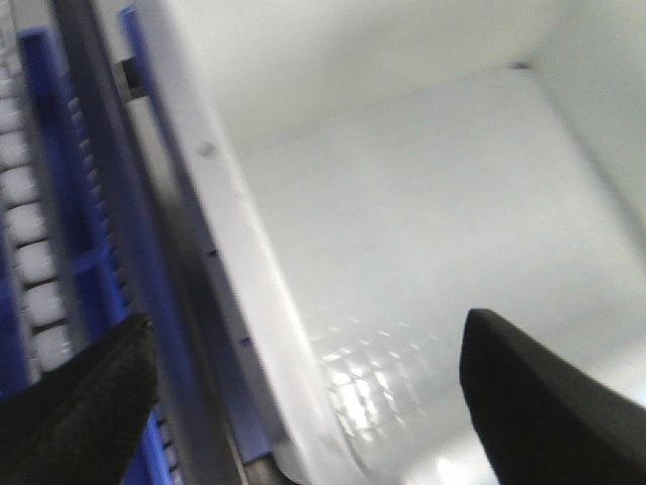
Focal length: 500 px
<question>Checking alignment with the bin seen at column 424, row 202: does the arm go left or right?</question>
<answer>right</answer>
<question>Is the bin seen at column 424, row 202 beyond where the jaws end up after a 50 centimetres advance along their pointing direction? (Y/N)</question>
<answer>N</answer>
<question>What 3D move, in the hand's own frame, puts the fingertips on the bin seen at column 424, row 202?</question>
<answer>right by 10.4 centimetres; down by 7.4 centimetres; forward by 30.9 centimetres</answer>
